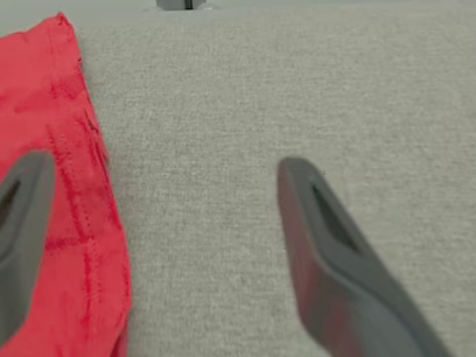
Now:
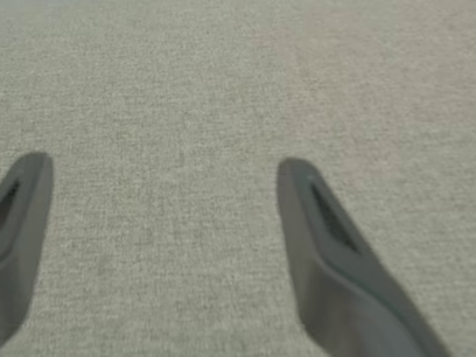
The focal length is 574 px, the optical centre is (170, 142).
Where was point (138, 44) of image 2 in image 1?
[285, 70]
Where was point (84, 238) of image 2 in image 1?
[253, 273]
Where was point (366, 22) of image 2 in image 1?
out of view
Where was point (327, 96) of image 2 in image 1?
out of view
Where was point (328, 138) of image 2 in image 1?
out of view
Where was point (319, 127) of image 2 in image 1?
out of view
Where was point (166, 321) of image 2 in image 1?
out of view
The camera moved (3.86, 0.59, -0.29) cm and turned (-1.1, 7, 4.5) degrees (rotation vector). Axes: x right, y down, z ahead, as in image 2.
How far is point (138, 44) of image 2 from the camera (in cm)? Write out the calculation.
Match in image 1: (285, 70)
Lens distortion: small
Corrected for the turn = (285, 70) rotated by (1.1, -7, -4.5) degrees = (207, 54)
Parallax in x = 207 − 138 = 69 px
Pixels from centre = 207 − 170 = 37 px
Depth = (focal length × move right − pixels from centre × move ahead) ÷ parallax = (574 × 3.86 − 37 × (-0.29)) ÷ 69 = (2215.64 − (-10.73)) ÷ 69 = 2226.37 ÷ 69 = 32.3 cm
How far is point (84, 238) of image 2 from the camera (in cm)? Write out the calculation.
Match in image 1: (253, 273)
Lens distortion: small
Corrected for the turn = (253, 273) rotated by (1.1, -7, -4.5) degrees = (192, 256)
Parallax in x = 192 − 84 = 108 px
Pixels from centre = 192 − 170 = 22 px
Depth = (focal length × move right − pixels from centre × move ahead) ÷ parallax = (574 × 3.86 − 22 × (-0.29)) ÷ 108 = (2215.64 − (-6.38)) ÷ 108 = 2222.02 ÷ 108 = 20.6 cm
